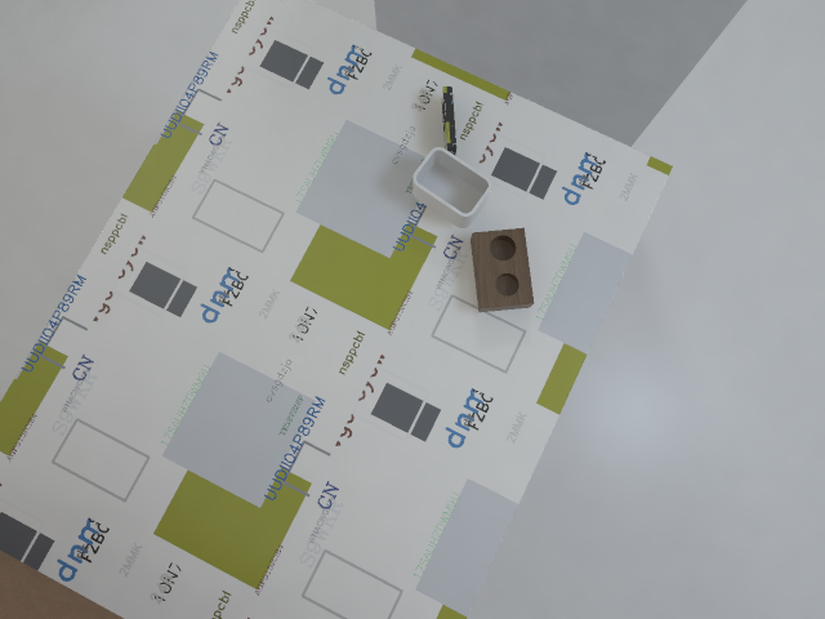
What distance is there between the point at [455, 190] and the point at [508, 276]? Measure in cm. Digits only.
14

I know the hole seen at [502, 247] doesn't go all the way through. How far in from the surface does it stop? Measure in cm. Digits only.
2

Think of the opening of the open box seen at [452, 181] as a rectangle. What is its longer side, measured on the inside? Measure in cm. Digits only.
8

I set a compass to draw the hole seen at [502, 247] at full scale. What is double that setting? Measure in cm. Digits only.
3

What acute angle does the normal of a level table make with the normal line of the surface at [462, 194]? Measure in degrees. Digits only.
0

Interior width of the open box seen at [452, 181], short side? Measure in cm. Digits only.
5

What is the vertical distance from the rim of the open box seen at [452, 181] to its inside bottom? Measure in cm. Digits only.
5

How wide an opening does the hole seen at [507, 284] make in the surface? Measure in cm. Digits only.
3

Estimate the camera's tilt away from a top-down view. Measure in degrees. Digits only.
10

